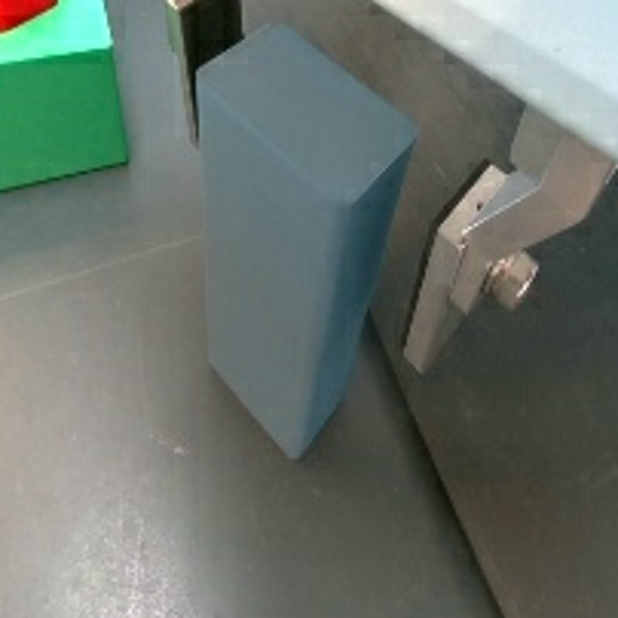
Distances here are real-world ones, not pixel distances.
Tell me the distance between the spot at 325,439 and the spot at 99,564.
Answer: 8.7 cm
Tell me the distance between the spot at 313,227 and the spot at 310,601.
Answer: 10.1 cm
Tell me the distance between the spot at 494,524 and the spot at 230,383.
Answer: 10.2 cm
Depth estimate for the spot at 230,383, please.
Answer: 18.8 cm
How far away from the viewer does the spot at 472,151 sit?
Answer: 19.2 cm
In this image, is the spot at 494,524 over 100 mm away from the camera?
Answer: yep
